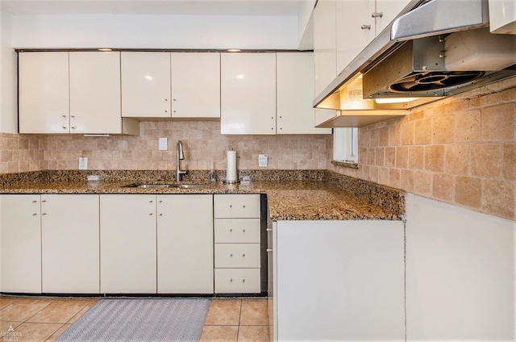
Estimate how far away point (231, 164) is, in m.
2.795
